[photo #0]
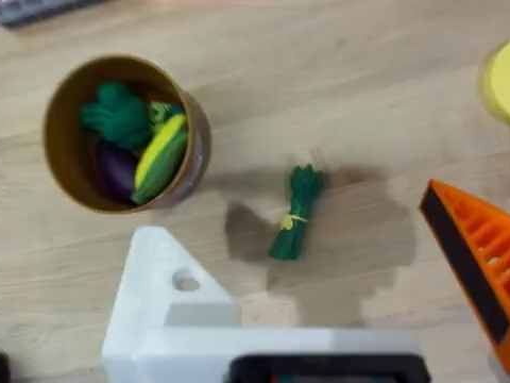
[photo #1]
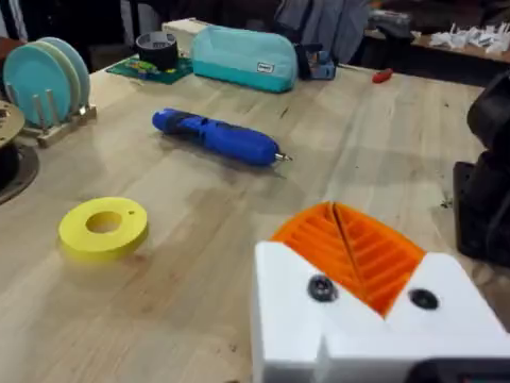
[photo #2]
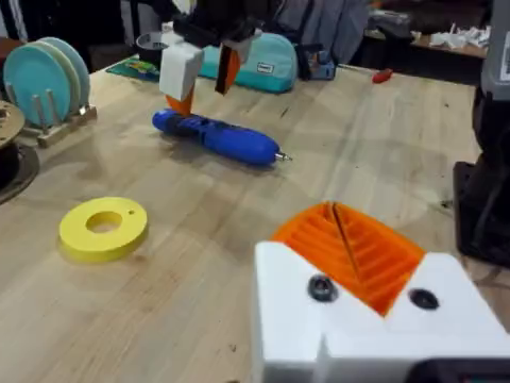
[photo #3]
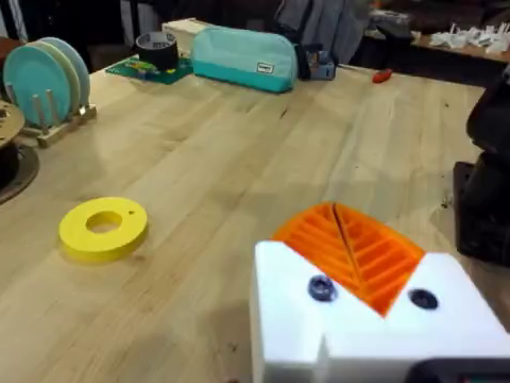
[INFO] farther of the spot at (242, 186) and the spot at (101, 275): The spot at (242, 186)
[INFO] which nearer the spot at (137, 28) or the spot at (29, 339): The spot at (29, 339)
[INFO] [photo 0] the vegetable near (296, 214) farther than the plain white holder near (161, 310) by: 11.1in
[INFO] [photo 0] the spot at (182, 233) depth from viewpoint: 16.7in
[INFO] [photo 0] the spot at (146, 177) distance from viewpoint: 13.9in
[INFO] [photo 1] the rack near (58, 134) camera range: 21.9in
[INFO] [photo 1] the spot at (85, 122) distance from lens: 24.1in
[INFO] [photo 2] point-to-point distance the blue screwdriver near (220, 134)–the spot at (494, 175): 12.9in
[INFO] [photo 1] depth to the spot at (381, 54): 72.5in
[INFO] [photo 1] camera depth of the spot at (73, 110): 22.6in
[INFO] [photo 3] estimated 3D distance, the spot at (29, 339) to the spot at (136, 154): 11.7in
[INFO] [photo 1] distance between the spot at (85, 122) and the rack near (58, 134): 2.6in
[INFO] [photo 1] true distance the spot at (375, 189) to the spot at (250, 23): 55.0in
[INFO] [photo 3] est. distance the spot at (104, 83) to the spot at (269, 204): 19.0in
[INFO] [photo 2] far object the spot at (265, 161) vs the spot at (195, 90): The spot at (195, 90)
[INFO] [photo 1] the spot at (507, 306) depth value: 14.5in
